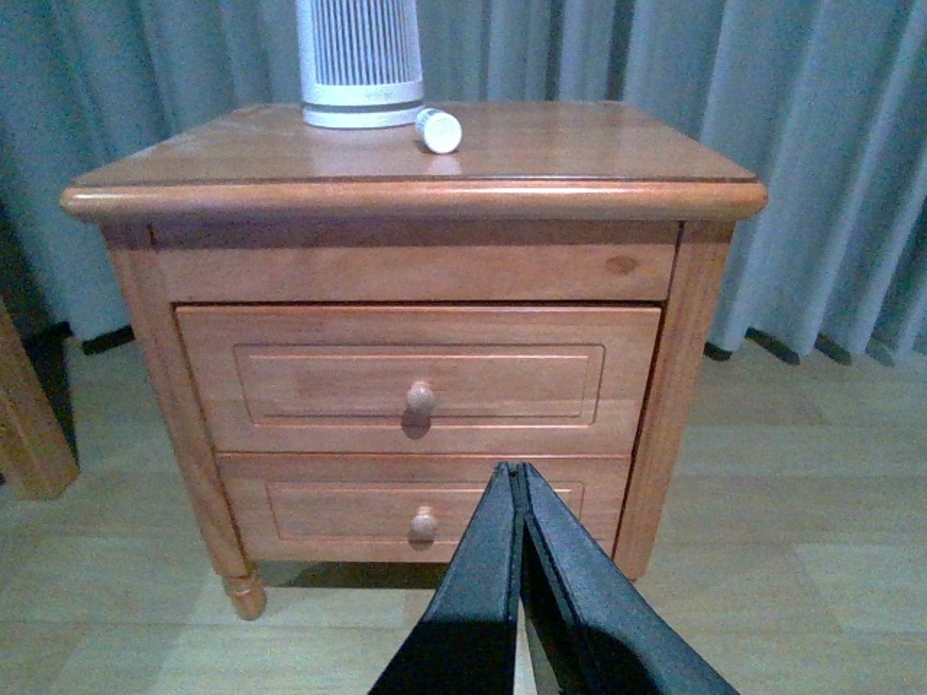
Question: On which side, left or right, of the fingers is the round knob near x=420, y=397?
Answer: left

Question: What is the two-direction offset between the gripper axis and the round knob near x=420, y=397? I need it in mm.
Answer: left by 44; down by 196

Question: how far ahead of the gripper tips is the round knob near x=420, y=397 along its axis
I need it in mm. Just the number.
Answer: 314

